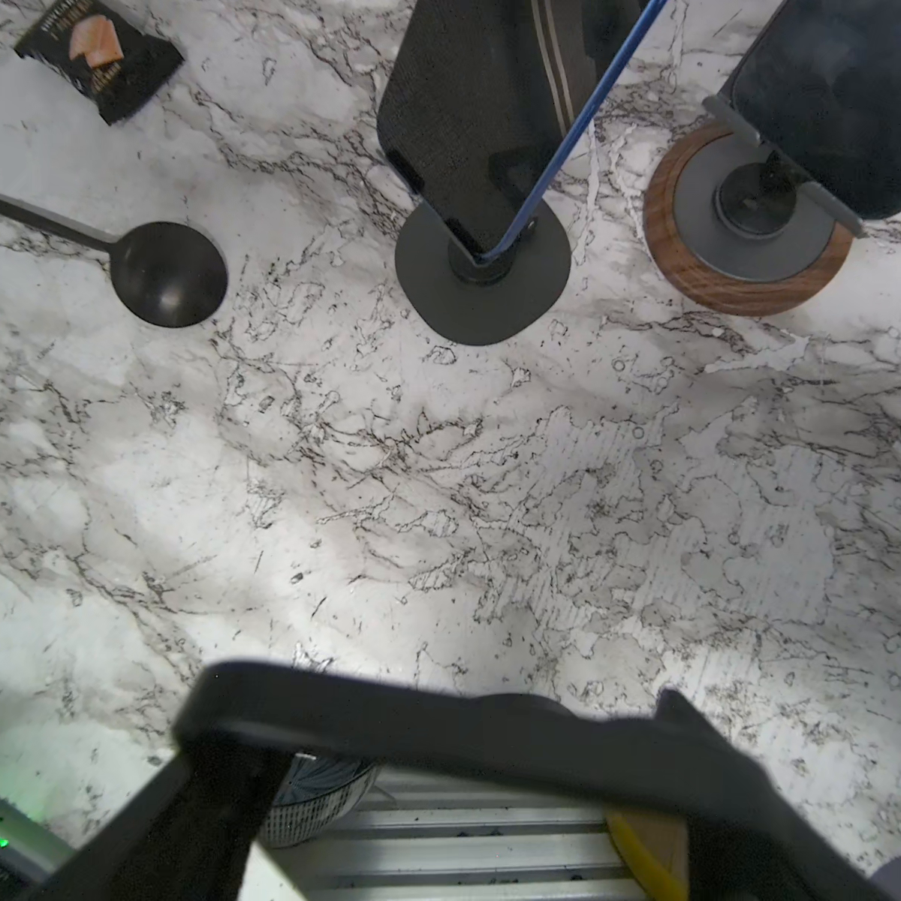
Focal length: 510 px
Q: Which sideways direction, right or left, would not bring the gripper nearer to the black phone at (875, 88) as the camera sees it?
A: Left
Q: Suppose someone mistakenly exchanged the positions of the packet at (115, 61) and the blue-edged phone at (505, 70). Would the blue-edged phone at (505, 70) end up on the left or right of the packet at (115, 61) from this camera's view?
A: Left
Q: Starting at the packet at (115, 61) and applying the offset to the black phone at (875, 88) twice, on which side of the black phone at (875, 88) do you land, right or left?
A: Right
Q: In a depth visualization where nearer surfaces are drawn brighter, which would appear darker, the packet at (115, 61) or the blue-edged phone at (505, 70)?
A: The packet
